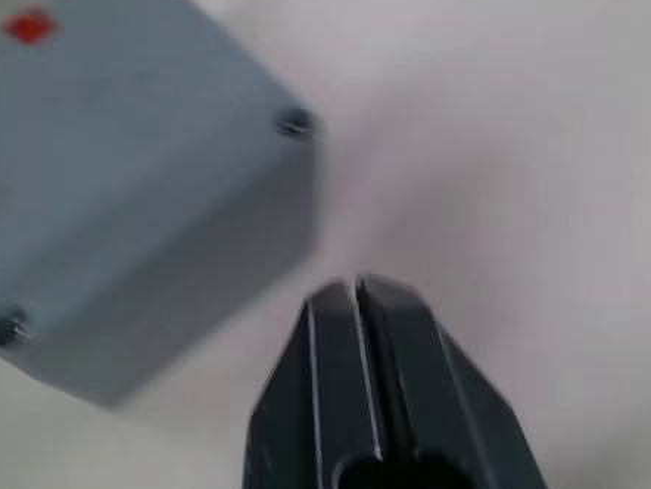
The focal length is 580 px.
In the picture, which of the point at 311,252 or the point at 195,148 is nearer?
the point at 195,148

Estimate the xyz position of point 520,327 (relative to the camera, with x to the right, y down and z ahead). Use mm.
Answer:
(45, 19, 134)

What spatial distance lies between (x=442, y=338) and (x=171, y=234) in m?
0.050

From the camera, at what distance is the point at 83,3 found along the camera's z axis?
0.396 feet

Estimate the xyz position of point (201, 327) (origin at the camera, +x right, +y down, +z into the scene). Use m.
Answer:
(-0.030, 0.020, 0.135)

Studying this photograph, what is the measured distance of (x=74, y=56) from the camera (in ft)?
0.374

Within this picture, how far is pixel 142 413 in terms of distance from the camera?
13.1 cm

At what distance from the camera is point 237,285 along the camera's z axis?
132 mm

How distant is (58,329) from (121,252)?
0.017 meters

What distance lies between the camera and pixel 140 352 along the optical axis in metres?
0.122

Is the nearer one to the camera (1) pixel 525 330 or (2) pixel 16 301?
(2) pixel 16 301

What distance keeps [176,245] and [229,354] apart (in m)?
0.045

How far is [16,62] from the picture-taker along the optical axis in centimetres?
11.4

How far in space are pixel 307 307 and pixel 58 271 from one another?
0.141 feet

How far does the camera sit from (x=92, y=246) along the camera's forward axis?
9.8cm

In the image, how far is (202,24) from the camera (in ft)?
0.386

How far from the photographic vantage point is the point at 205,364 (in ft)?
0.446

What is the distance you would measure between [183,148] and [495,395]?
69mm

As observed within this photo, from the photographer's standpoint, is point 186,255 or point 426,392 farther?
point 186,255

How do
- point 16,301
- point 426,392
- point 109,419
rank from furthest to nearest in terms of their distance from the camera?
1. point 109,419
2. point 16,301
3. point 426,392

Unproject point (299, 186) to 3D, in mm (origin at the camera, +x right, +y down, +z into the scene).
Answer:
(-5, -12, 118)

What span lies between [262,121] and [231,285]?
0.040m

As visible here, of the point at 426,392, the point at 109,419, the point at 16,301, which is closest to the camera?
the point at 426,392
